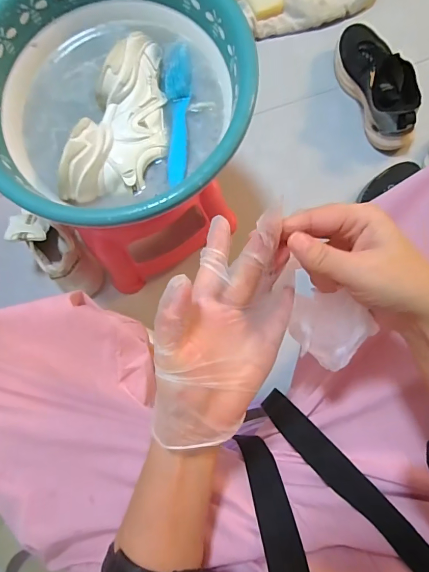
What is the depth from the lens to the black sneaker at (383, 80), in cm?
78.9
